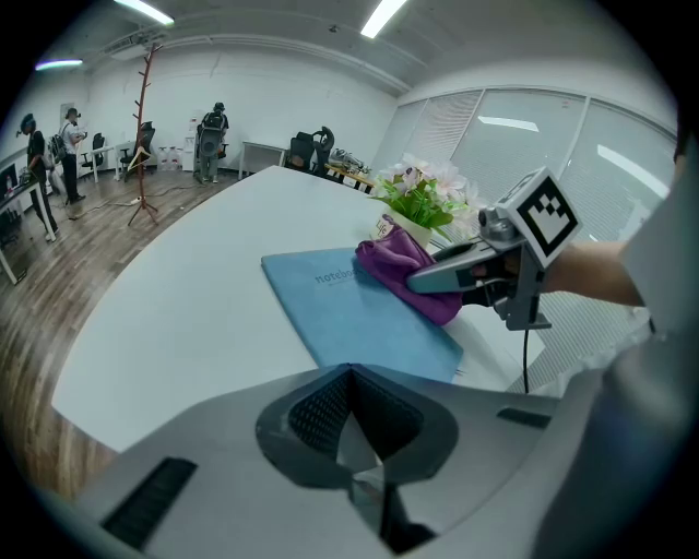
Q: please estimate depth for the point at <352, 137>
No need to be exact.
A: 274 centimetres
Q: please estimate depth for the notebook at <350, 312>
No need to be exact.
A: 15 centimetres
Q: please estimate depth for the point at <329, 223>
No need to be exact.
A: 33 centimetres
Q: please estimate depth for the point at <206, 202>
No need to be exact.
A: 23 centimetres
Q: please estimate depth for the point at <334, 352>
No need to be exact.
A: 12 centimetres
Q: please estimate depth for the point at <388, 408>
No need to be exact.
A: 7 centimetres
Q: the depth at the point at <475, 151>? No need to be exact.
A: 111 centimetres
